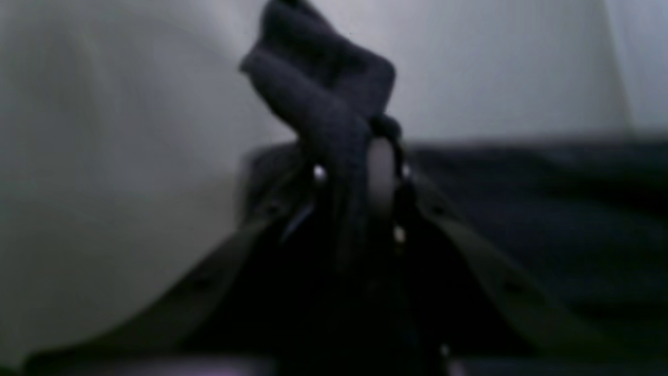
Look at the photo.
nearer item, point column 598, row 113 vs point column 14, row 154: point column 598, row 113
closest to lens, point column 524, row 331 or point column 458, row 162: point column 524, row 331
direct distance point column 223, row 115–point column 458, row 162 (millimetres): 164
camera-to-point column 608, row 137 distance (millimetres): 194
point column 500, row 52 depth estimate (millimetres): 215
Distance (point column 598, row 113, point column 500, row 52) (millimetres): 73
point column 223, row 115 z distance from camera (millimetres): 240
